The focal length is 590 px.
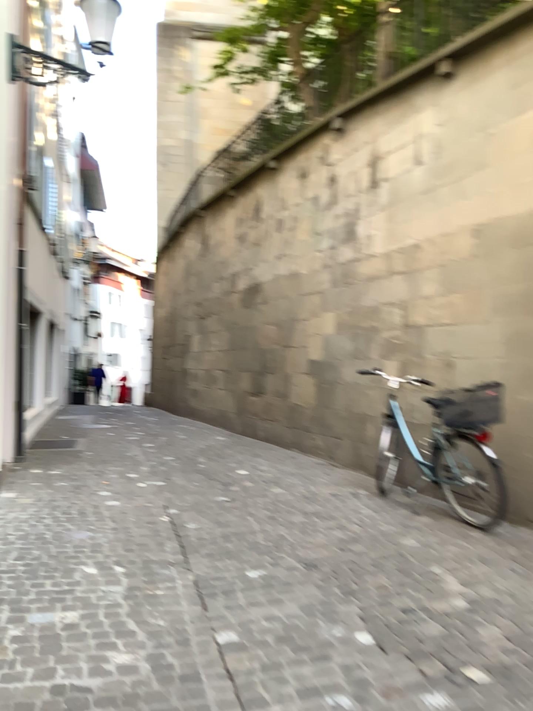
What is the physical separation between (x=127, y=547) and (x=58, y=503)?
1.16 m

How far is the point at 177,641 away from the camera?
2656 millimetres

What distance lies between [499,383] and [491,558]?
1.41 m

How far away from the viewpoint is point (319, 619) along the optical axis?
2.89 meters

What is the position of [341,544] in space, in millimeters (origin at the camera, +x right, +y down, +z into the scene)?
(516, 1331, 3994)

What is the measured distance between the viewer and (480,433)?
14.0ft

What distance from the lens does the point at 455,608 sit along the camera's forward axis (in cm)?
300

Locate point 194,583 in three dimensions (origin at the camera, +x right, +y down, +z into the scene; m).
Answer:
(-0.40, 1.34, 3.35)

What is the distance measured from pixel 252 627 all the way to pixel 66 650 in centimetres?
84

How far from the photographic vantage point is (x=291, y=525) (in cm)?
444

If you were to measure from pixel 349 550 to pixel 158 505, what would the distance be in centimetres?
179

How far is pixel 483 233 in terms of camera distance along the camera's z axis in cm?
481

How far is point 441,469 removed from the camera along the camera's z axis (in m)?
4.61

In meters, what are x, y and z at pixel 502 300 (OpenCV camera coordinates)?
(1.84, -0.37, 4.59)

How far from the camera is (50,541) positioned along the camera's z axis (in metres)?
3.87

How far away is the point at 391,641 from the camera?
2656mm
